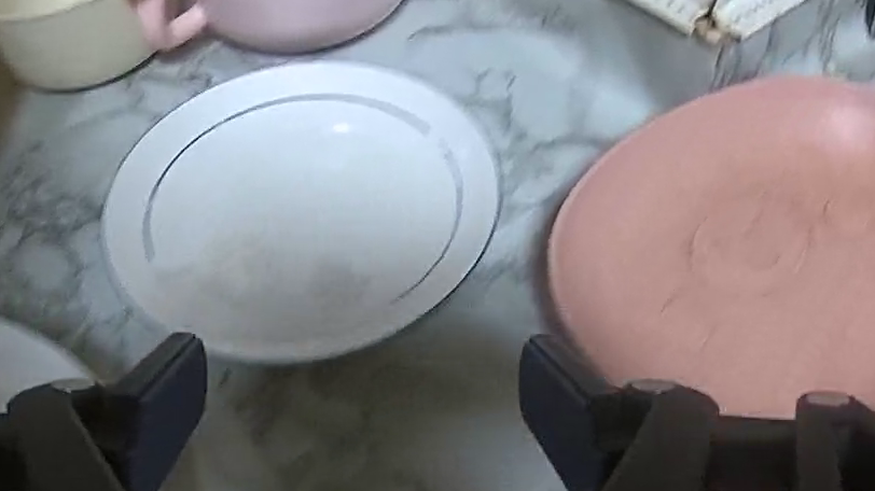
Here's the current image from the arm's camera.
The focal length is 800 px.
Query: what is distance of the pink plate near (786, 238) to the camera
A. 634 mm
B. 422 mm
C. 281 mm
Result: C. 281 mm
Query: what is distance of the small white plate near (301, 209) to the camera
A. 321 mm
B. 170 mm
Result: A. 321 mm
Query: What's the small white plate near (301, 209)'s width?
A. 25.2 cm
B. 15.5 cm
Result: B. 15.5 cm
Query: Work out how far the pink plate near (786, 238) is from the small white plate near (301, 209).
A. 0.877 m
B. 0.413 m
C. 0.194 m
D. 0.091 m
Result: C. 0.194 m
